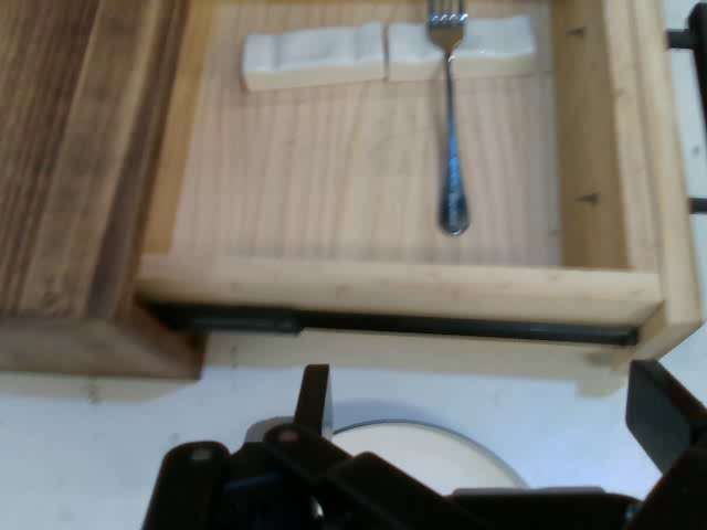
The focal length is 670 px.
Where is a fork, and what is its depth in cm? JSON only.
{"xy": [445, 22], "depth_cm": 47.8}
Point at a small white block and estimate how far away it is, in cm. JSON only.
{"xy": [327, 55], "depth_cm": 48.8}
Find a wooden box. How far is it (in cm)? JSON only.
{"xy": [288, 199], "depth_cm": 46.9}
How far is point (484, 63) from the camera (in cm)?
48.4
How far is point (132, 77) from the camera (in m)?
0.383
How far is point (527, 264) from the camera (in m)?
0.437
